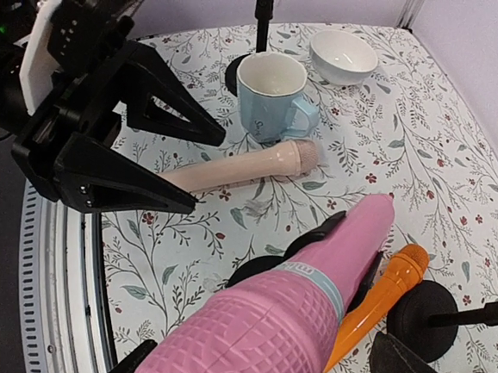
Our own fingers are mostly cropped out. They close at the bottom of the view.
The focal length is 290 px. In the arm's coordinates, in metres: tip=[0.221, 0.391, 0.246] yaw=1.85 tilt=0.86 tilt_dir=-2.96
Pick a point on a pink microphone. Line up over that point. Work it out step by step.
Pink microphone: at (252, 352)
Going straight down, the gripper lands at: (267, 354)
Offset right in the picture ~ -0.006 m
Offset up in the picture ~ 0.004 m
Picture right, in the arm's axes = (cos(yaw), sin(yaw)) = (cos(1.85), sin(1.85)) = (-0.276, 0.961)
Picture up, in the arm's axes = (-sin(yaw), cos(yaw)) = (-0.961, -0.276)
Move = offset right * picture right + offset up * picture up = -0.006 * (-0.276, 0.961) + 0.004 * (-0.961, -0.276) = (-0.002, -0.007) m
Target = tip + move = (0.221, 0.391) + (-0.002, -0.007) = (0.219, 0.384) m
Distance to move = sqrt((-0.002)**2 + (-0.007)**2) = 0.007 m
Lined up already (within 0.02 m)? 0.007 < 0.02, so yes
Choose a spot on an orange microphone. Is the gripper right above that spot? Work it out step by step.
Orange microphone: at (407, 267)
Going straight down, the gripper lands at: (267, 354)
Offset right in the picture ~ 0.190 m
Offset up in the picture ~ 0.066 m
Picture right, in the arm's axes = (cos(yaw), sin(yaw)) = (cos(1.85), sin(1.85)) = (-0.276, 0.961)
Picture up, in the arm's axes = (-sin(yaw), cos(yaw)) = (-0.961, -0.276)
Move = offset right * picture right + offset up * picture up = 0.190 * (-0.276, 0.961) + 0.066 * (-0.961, -0.276) = (-0.116, 0.164) m
Target = tip + move = (0.221, 0.391) + (-0.116, 0.164) = (0.105, 0.555) m
Distance to move = sqrt((-0.116)**2 + 0.164**2) = 0.201 m
Lined up (within 0.02 m)? 0.201 >= 0.02, so no
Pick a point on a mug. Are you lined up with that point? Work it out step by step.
Mug: at (271, 77)
Going straight down, the gripper lands at: (267, 354)
Offset right in the picture ~ 0.031 m
Offset up in the picture ~ 0.304 m
Picture right, in the arm's axes = (cos(yaw), sin(yaw)) = (cos(1.85), sin(1.85)) = (-0.276, 0.961)
Picture up, in the arm's axes = (-sin(yaw), cos(yaw)) = (-0.961, -0.276)
Move = offset right * picture right + offset up * picture up = 0.031 * (-0.276, 0.961) + 0.304 * (-0.961, -0.276) = (-0.301, -0.054) m
Target = tip + move = (0.221, 0.391) + (-0.301, -0.054) = (-0.080, 0.337) m
Distance to move = sqrt((-0.301)**2 + (-0.054)**2) = 0.306 m
Lined up (within 0.02 m)? 0.306 >= 0.02, so no
